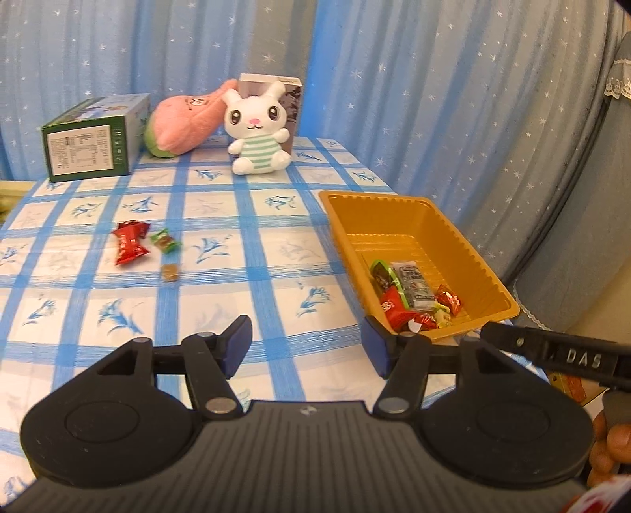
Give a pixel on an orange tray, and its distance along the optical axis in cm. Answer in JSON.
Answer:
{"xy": [489, 276], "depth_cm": 36.0}

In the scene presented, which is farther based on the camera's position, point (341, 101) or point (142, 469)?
point (341, 101)

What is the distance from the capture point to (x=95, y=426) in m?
0.043

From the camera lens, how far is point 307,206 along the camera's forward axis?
52.4cm

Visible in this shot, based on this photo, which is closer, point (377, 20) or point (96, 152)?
point (96, 152)

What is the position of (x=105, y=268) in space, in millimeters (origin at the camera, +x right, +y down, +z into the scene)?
(-271, 25, 329)

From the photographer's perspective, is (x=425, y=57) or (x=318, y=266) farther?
(x=425, y=57)

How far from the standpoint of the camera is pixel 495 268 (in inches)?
47.41

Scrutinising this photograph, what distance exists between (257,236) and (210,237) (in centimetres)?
7.0

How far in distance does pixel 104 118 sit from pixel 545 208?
5.005 ft

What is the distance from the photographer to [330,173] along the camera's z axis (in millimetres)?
659

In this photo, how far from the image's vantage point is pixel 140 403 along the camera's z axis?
2.14 inches

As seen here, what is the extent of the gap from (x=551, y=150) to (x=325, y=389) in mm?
1253

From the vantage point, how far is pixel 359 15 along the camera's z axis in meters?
0.637

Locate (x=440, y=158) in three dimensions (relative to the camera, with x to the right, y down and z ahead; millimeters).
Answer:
(469, -324, 935)

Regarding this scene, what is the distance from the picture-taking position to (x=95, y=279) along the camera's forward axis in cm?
31.2

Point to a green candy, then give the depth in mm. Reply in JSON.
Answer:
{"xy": [166, 242], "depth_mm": 377}

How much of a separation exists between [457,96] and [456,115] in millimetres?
69

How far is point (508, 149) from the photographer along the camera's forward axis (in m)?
0.915

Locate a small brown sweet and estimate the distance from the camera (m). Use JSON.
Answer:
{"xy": [170, 273], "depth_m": 0.337}

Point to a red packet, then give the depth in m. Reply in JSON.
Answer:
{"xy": [130, 242], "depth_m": 0.341}
